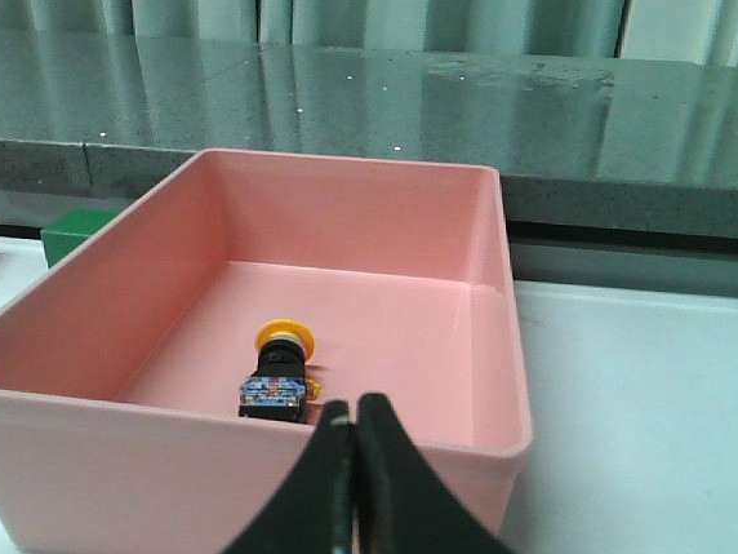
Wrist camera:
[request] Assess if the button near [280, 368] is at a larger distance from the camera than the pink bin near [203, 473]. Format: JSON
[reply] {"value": true}
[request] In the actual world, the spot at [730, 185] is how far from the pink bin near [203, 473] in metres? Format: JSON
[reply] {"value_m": 0.456}
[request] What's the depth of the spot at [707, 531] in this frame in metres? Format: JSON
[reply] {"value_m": 0.327}
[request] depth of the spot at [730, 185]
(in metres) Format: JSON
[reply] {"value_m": 0.506}
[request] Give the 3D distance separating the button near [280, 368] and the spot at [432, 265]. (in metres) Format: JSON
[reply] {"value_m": 0.204}
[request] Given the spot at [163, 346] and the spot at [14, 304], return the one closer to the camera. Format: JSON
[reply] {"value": "spot at [14, 304]"}
